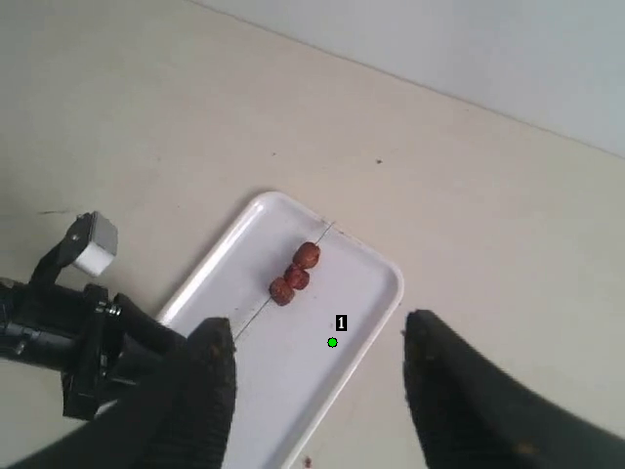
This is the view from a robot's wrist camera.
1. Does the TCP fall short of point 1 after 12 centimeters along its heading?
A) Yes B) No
A
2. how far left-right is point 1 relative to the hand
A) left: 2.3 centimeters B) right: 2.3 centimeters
B
